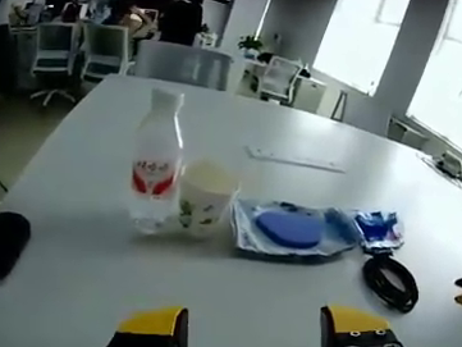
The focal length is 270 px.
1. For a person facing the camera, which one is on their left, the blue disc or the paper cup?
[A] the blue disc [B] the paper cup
A
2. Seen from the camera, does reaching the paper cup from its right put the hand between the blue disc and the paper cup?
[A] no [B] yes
B
